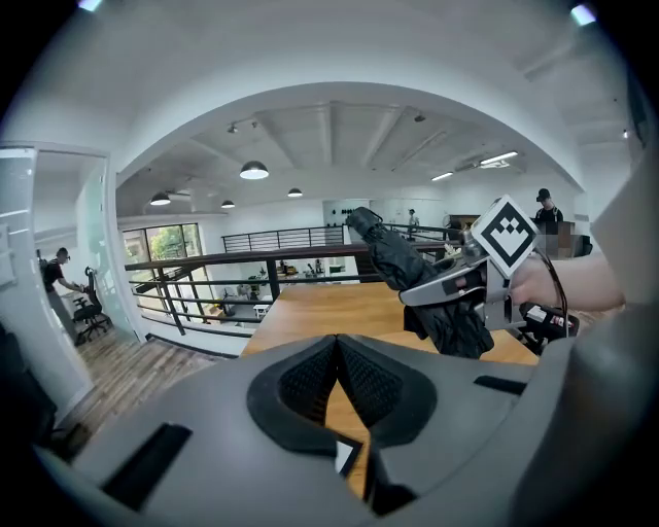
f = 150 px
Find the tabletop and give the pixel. (320,308)
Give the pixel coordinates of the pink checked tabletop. I can't tell, because I don't see any pink checked tabletop.
